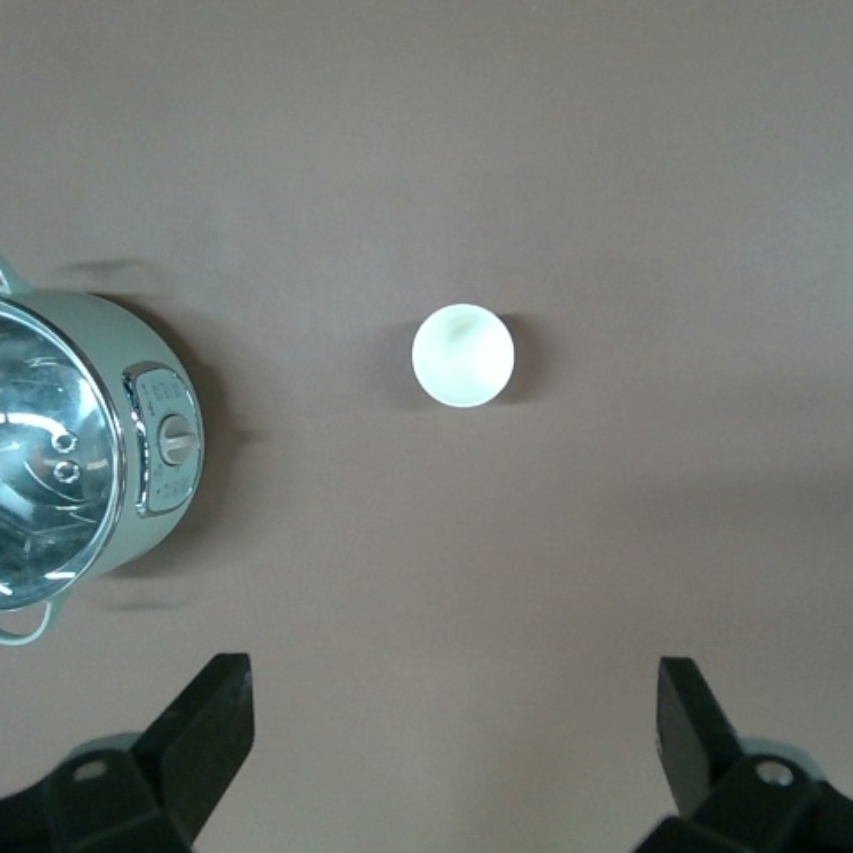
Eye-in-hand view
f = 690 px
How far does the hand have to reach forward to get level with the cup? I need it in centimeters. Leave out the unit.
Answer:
37.6
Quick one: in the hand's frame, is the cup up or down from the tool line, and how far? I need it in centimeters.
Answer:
up 9.2
